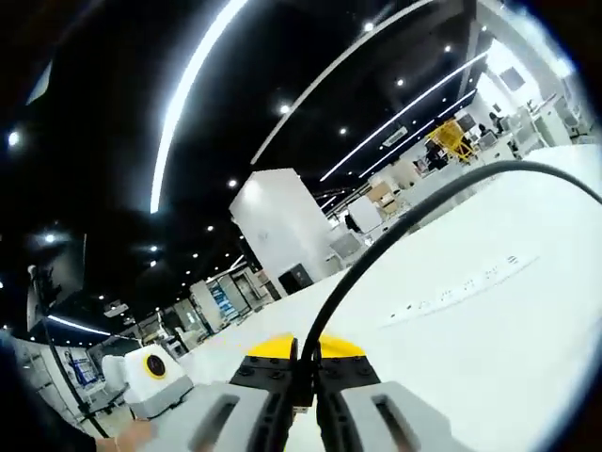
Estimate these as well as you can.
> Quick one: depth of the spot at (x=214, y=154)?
8.5 feet
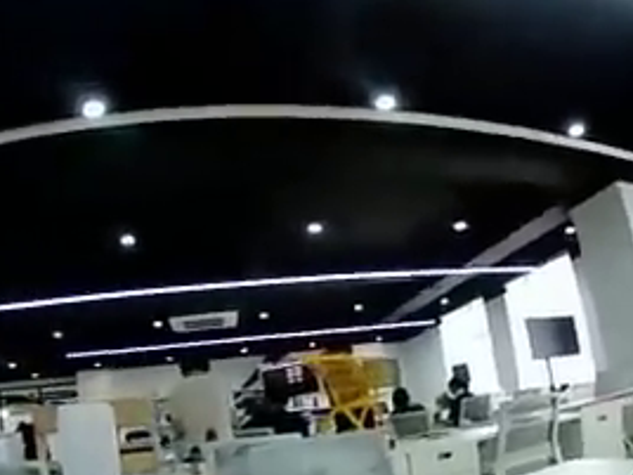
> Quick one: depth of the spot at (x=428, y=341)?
18.6 feet
